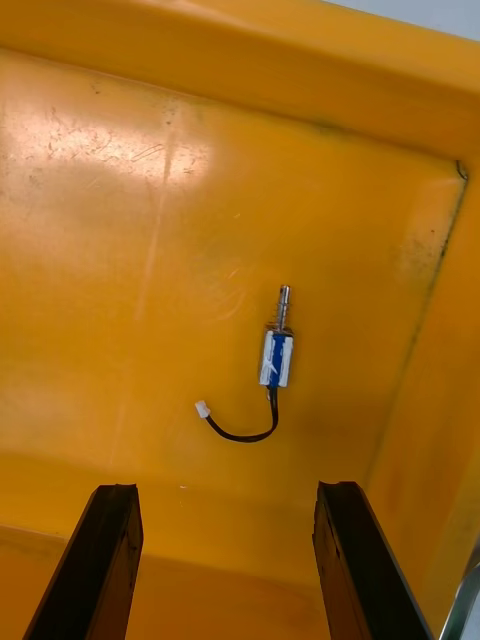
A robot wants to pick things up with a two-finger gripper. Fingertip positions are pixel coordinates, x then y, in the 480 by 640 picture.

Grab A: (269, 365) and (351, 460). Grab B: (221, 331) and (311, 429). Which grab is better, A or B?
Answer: B

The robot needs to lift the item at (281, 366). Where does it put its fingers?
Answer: [[238, 360], [306, 367]]

